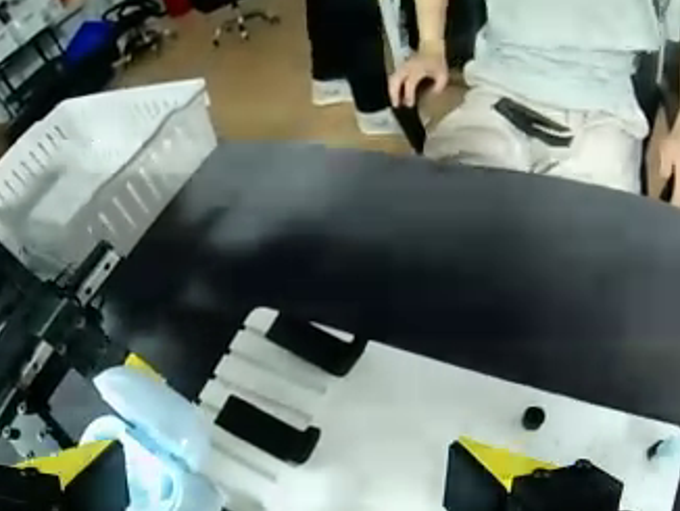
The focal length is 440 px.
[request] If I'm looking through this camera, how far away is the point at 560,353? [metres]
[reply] 0.240
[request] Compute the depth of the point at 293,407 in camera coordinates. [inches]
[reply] 9.9
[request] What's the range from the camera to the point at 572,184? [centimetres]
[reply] 32.0
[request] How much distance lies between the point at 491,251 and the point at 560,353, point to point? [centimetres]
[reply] 8.9
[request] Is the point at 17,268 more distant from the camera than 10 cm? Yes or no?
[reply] Yes
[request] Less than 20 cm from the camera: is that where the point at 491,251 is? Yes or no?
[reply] No
